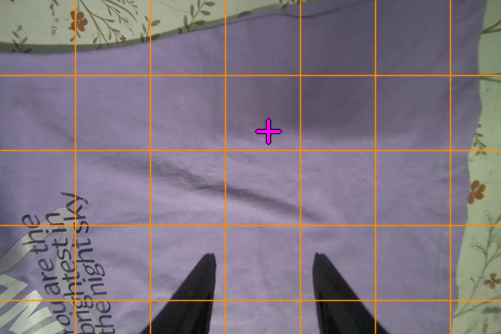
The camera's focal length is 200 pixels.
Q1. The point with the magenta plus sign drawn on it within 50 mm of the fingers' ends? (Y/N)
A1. N

